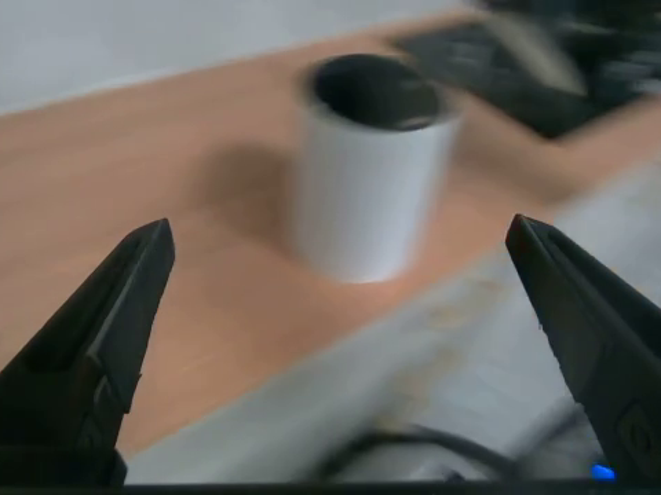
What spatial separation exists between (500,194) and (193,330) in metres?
0.461

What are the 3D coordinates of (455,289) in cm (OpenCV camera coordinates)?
(14.8, 4.9, 53.4)

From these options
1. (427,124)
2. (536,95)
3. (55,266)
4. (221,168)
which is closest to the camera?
(427,124)

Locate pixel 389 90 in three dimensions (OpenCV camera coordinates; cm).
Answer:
(5.2, -14.1, 40.2)

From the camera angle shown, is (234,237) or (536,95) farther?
(536,95)

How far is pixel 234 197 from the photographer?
584 mm

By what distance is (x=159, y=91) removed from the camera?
2.394 feet

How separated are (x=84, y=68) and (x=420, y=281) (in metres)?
0.645

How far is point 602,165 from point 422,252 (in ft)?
1.301

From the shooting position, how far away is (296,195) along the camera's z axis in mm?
463

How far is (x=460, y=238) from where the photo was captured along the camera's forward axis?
582 millimetres

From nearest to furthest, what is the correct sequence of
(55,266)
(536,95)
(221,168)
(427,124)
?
(427,124) < (55,266) < (221,168) < (536,95)

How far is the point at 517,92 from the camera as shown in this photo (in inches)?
33.42

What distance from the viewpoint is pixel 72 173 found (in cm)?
58.2

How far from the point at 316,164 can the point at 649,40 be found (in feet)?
3.600

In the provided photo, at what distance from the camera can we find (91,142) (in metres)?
0.627

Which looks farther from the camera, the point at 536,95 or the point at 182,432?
the point at 536,95

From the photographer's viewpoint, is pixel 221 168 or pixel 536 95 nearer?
pixel 221 168

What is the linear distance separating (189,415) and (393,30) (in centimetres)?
87.9

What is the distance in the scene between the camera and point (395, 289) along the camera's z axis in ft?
1.703

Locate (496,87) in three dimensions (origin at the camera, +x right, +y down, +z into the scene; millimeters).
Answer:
(311, -301, 850)

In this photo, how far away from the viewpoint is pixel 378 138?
1.218ft

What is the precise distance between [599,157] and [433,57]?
36.4 cm
